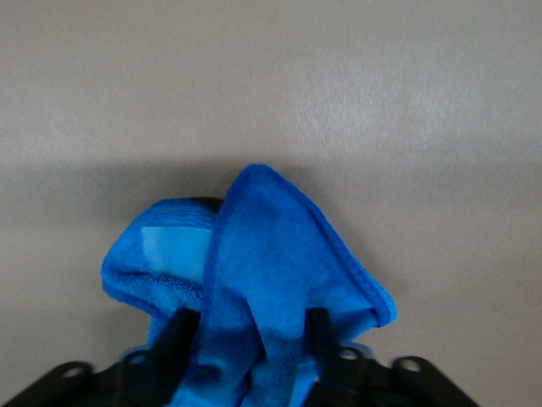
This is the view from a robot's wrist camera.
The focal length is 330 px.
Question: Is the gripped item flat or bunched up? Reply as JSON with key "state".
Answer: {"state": "bunched up"}

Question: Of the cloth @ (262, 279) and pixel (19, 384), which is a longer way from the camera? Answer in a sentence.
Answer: The farther one is pixel (19, 384).

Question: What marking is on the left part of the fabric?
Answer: There is a lighter blue rectangular patch on it.

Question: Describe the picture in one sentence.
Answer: Two black gripper fingers hold a bunched-up blue cloth over a plain beige-grey surface.

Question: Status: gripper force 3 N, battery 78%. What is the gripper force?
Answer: The gripper force is 3 N.

